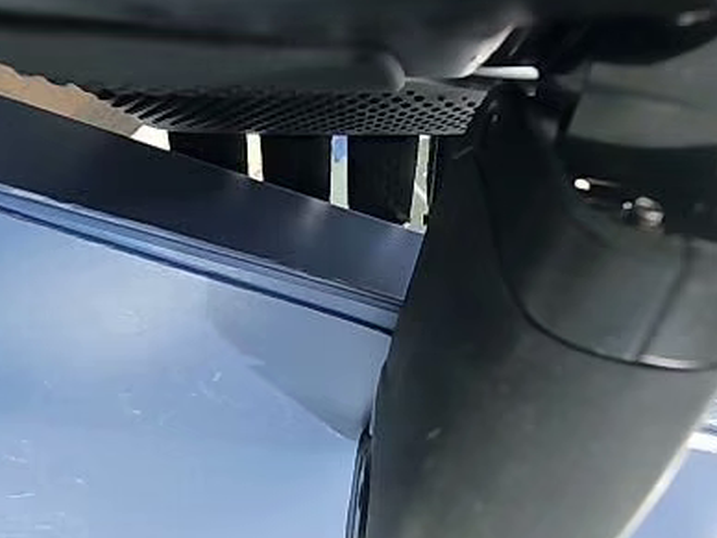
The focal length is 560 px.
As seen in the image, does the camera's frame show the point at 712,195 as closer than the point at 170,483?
Yes

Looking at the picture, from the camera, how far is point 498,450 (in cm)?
8.0

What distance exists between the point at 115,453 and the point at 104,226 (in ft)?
0.219

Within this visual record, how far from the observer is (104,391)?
0.389 feet

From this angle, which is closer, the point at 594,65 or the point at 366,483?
the point at 594,65

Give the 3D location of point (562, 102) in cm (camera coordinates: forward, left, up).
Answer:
(6.3, -2.3, 1.9)

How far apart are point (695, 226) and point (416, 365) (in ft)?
0.139

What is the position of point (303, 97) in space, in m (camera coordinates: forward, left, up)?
(0.084, 0.008, 0.026)

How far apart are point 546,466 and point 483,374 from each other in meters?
0.017

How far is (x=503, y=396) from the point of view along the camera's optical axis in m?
0.075

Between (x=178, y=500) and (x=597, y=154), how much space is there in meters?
0.133

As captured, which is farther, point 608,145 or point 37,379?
point 37,379

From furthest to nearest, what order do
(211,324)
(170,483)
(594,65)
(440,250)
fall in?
(170,483), (211,324), (440,250), (594,65)

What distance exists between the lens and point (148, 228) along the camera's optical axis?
9.1 cm

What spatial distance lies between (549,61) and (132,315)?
8.2 cm

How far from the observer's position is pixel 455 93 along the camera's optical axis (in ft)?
0.280

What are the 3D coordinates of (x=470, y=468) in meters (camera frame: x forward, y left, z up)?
(0.084, -0.016, -0.029)

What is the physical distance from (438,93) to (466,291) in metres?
0.032

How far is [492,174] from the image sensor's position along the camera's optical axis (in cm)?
7.0

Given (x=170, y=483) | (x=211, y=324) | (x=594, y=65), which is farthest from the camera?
(x=170, y=483)

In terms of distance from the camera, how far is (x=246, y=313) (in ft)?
0.335

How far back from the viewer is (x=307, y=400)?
0.401ft

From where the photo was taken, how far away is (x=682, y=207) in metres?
0.062
